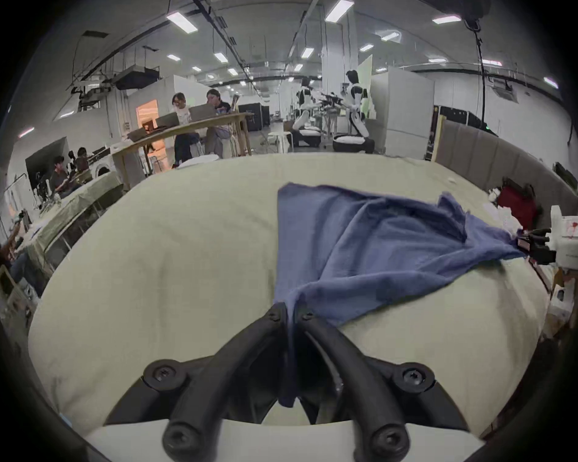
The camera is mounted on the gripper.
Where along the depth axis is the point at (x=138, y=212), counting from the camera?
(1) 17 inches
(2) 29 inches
(1)
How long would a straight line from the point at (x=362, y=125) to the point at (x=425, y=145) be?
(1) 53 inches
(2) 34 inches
(1)
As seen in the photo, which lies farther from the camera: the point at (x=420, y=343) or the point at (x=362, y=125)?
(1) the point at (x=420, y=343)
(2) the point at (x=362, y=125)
(2)
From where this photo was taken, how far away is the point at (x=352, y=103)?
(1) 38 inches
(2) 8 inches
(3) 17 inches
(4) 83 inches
(4)
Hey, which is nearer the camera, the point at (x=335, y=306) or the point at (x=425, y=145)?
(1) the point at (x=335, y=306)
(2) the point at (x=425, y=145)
(1)
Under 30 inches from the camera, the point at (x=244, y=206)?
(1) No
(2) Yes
(2)
